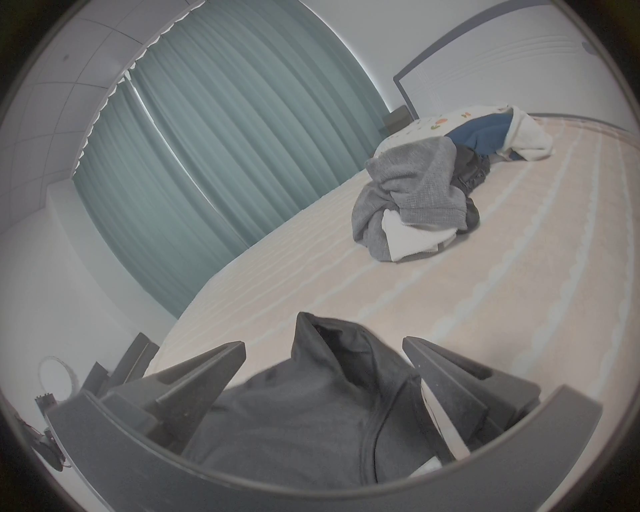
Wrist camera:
<question>Pick the nearer of pixel column 354, row 183 and pixel column 188, row 285. Tell me briefly.</question>
<answer>Pixel column 354, row 183, by the look of it.</answer>
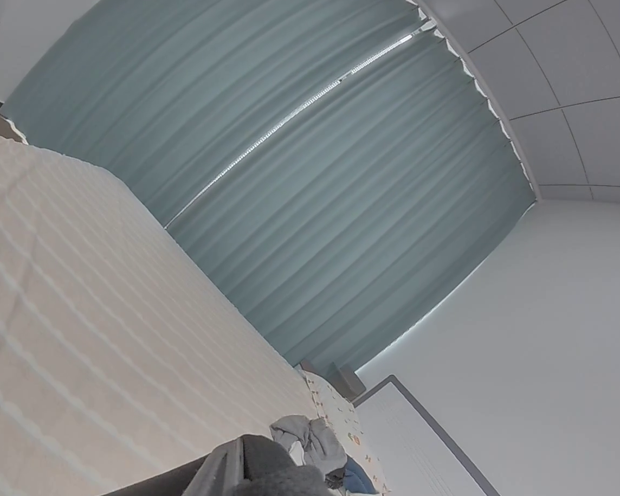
<question>Pick the nearer of pixel column 224, row 337 and pixel column 373, row 440. Tell me briefly.</question>
<answer>Pixel column 224, row 337, by the look of it.</answer>
